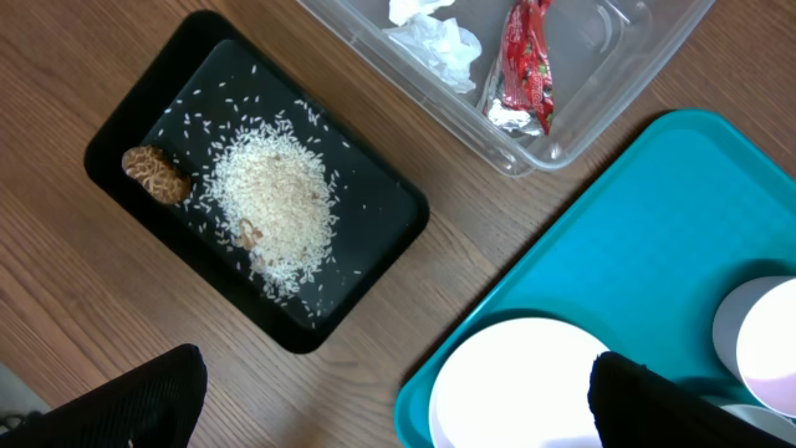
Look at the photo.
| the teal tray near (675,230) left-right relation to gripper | Right. |
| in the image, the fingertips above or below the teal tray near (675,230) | Below. |
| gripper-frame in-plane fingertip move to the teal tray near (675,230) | Right: 25.5 cm, down: 9.5 cm. |
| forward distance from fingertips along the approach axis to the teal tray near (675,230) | 26.0 cm. |
